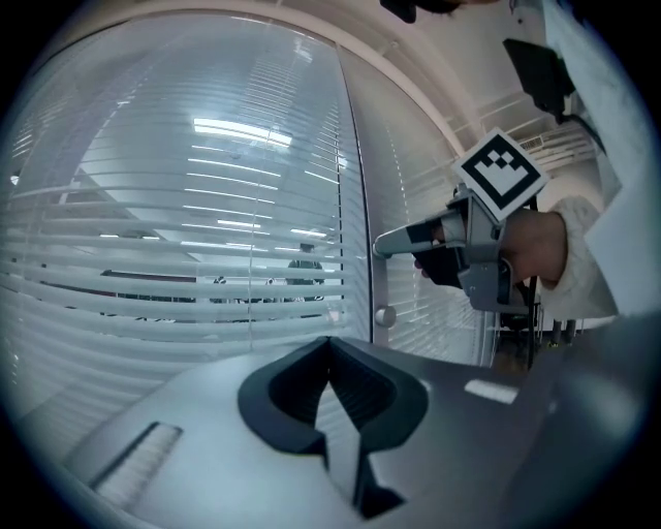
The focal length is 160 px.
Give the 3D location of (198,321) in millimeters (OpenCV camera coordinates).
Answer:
(-139, 62, 131)

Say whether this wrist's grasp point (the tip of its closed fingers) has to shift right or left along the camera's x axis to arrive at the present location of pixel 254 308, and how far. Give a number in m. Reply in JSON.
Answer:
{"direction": "left", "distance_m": 0.089}

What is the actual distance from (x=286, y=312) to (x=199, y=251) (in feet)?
0.388

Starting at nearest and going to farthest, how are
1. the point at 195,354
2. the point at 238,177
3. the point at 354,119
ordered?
the point at 195,354 → the point at 238,177 → the point at 354,119

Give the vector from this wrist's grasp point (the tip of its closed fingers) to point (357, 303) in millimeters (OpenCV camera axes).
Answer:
(28, -3, 85)

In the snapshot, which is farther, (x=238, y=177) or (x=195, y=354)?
(x=238, y=177)

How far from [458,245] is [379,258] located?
0.100m

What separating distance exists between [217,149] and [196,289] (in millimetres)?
167

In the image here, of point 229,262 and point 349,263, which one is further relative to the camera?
point 349,263

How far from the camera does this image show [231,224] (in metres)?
0.156

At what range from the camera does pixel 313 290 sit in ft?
0.614

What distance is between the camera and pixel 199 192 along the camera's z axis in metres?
0.142

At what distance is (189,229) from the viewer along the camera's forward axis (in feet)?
0.446

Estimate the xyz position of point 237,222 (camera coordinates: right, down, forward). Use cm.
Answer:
(-10.5, -4.7, 15.9)

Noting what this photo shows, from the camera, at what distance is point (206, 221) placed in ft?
0.475

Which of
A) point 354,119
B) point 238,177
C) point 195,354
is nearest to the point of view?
point 195,354

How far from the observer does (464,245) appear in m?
0.114

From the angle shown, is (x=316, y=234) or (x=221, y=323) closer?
(x=221, y=323)

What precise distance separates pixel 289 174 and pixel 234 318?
0.196 m

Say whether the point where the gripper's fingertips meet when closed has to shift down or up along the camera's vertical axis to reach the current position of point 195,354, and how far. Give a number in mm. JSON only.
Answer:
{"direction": "down", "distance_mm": 46}

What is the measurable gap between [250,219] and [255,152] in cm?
10.1

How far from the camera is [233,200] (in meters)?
0.159

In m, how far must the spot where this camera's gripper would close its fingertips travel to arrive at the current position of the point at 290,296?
0.086

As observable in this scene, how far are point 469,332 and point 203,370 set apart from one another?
69.2cm

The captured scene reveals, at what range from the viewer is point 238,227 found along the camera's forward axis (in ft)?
0.521

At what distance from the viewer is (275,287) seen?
16.8cm

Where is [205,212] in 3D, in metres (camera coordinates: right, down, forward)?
(-0.141, -0.058, 0.144)
